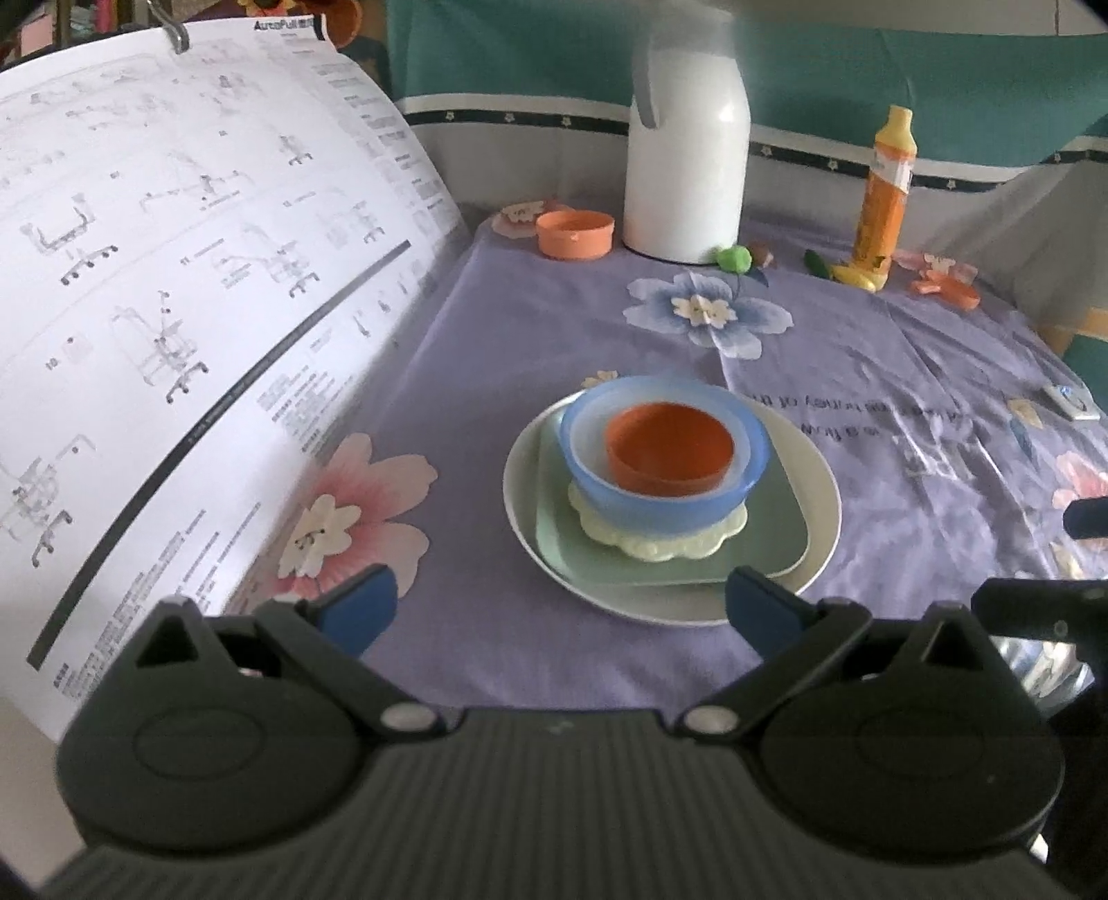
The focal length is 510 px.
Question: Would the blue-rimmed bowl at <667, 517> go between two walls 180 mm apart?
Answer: Yes.

